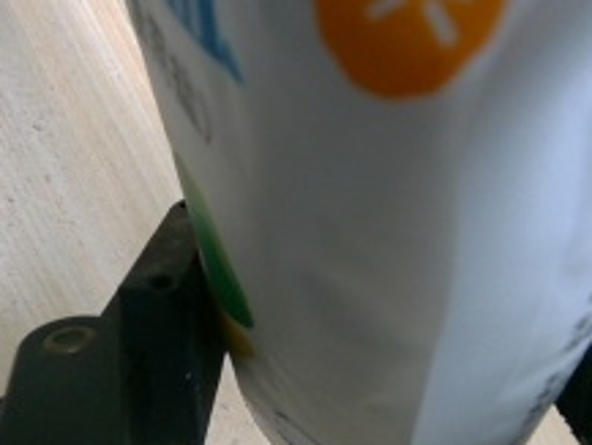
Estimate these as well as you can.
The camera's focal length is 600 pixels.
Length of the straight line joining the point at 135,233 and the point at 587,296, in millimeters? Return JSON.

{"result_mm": 156}

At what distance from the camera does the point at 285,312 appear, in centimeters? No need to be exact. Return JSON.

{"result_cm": 6}

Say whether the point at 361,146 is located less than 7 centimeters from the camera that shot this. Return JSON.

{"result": true}

